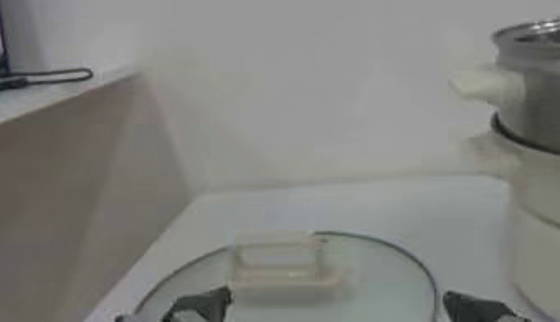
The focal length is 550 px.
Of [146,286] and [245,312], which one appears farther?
[146,286]

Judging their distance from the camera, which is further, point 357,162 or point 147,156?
point 147,156

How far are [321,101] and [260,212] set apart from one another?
0.604 feet

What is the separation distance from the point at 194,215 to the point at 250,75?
0.709ft

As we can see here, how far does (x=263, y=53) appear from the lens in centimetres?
78.2

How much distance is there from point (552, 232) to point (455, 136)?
0.38 metres

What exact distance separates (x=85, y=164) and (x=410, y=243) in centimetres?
55.9

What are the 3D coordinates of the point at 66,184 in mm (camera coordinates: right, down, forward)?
(-346, 38, 913)

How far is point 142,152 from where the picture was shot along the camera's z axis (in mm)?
867

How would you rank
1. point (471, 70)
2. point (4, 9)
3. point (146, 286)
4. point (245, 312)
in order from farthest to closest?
point (4, 9), point (146, 286), point (245, 312), point (471, 70)

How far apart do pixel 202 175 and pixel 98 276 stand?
0.911ft

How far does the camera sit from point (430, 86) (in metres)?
0.74

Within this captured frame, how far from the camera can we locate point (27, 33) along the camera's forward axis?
85.5cm

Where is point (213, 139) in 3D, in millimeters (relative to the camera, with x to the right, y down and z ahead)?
(-98, -32, 835)

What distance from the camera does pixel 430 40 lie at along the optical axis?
0.73 meters

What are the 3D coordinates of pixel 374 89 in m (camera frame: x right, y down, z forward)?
(0.134, -0.100, 0.761)

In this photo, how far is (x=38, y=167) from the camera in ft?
3.00

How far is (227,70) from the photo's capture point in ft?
2.63

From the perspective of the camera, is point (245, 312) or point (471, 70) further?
point (245, 312)

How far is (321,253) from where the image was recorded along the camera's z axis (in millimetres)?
487

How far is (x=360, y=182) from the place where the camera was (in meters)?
0.80

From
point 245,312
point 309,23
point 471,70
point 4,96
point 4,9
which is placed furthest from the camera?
point 4,9

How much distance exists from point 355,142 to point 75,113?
44.0cm
